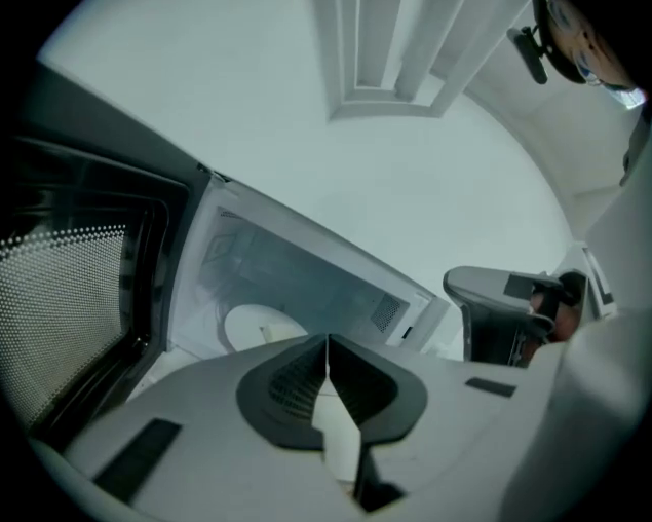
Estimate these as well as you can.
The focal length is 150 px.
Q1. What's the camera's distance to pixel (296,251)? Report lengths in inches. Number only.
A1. 15.8

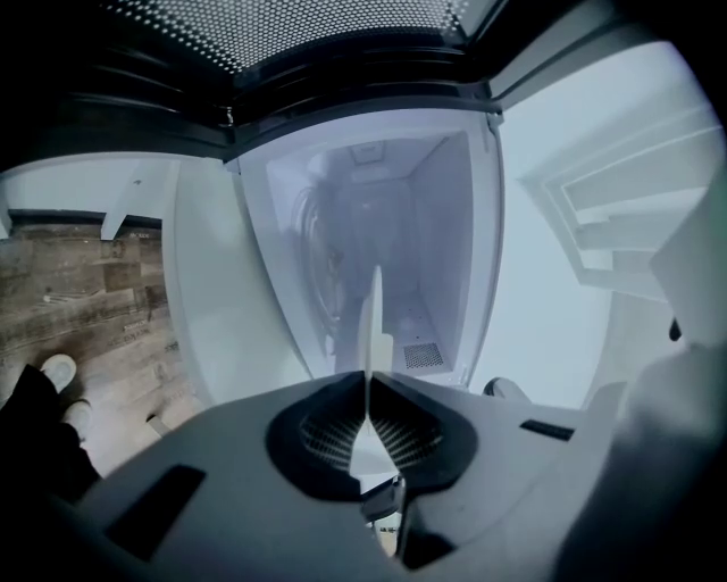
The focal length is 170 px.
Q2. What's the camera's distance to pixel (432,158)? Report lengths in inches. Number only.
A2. 6.8

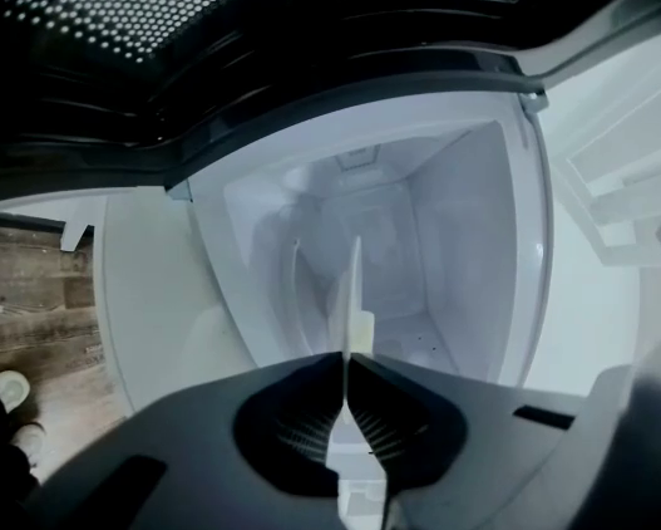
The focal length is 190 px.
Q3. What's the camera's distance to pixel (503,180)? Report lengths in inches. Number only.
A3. 3.2

